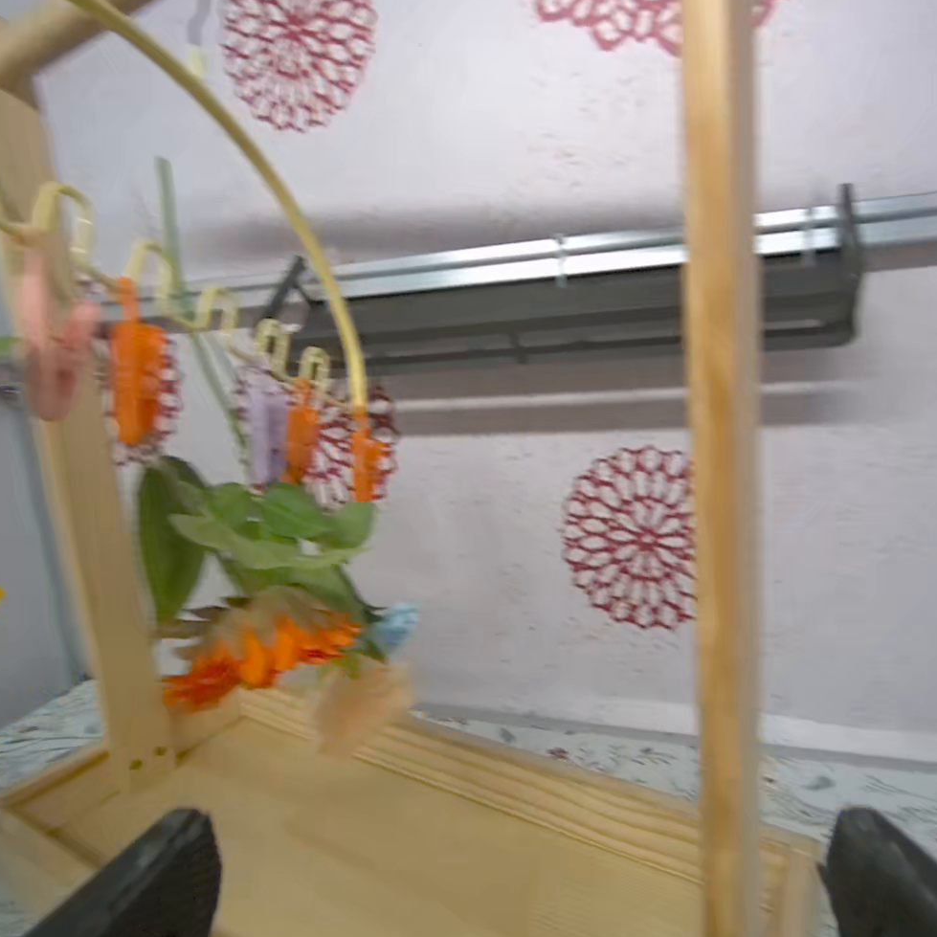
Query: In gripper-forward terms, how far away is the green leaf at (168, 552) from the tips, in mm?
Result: around 218mm
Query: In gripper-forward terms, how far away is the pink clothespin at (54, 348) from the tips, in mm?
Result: around 225mm
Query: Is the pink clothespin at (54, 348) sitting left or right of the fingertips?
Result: left
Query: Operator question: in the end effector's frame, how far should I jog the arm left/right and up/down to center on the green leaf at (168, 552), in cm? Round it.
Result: left: 18cm and down: 9cm
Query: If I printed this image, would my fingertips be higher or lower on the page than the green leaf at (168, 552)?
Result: lower
